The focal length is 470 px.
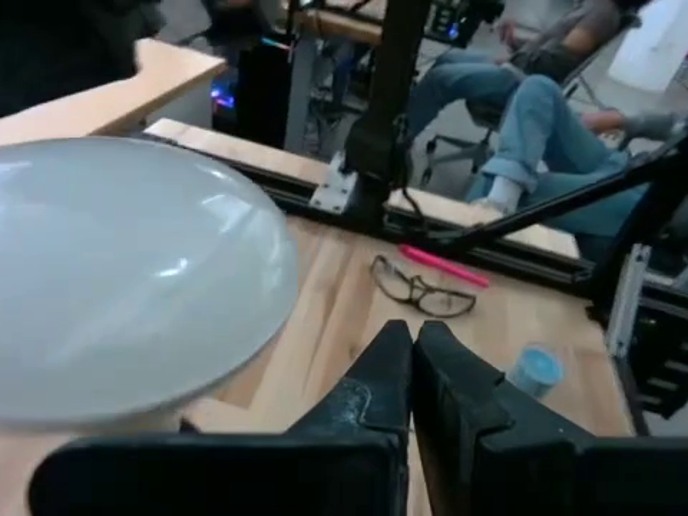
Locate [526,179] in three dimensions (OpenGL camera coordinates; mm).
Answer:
(534, 228, -1327)

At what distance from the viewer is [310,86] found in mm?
2157

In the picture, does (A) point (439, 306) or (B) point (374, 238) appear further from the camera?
(B) point (374, 238)

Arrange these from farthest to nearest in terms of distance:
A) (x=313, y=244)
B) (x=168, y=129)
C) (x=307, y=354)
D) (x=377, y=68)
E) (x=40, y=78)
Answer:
(x=168, y=129) → (x=313, y=244) → (x=377, y=68) → (x=307, y=354) → (x=40, y=78)

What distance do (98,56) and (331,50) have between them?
2.137 meters

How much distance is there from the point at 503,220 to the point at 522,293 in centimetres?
11.0

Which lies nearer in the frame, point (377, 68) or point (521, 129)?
point (377, 68)

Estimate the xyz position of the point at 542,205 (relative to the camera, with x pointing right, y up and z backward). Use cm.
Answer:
(26.7, 7.0, -60.9)

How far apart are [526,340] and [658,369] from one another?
0.293 metres

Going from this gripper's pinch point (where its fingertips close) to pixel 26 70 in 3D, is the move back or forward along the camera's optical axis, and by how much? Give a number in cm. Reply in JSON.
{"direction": "forward", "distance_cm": 5.4}

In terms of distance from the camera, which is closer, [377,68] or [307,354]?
[307,354]

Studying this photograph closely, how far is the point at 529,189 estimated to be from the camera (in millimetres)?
1333

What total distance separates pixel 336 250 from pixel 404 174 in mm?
140

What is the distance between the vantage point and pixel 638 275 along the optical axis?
23.48 inches

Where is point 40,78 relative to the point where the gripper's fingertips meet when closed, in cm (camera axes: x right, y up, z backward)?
(-12.2, 8.3, -5.8)

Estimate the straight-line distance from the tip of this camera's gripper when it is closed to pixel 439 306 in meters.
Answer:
0.497

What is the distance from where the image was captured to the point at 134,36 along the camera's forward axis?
17.7cm

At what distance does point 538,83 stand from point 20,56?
4.939ft

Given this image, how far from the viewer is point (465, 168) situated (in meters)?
2.687

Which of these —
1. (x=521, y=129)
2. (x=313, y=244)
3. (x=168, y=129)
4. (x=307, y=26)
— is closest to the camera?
(x=313, y=244)

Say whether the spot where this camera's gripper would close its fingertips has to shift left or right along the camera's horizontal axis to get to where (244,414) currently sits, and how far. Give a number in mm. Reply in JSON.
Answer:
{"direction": "left", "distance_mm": 107}

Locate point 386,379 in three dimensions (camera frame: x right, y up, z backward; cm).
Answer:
(0.7, -1.9, -7.4)

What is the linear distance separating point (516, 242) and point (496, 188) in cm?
66.2

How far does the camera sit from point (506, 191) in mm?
1314

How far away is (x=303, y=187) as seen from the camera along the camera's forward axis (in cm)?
72.3

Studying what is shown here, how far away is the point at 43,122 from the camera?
79.2 centimetres

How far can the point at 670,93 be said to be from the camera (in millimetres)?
4187
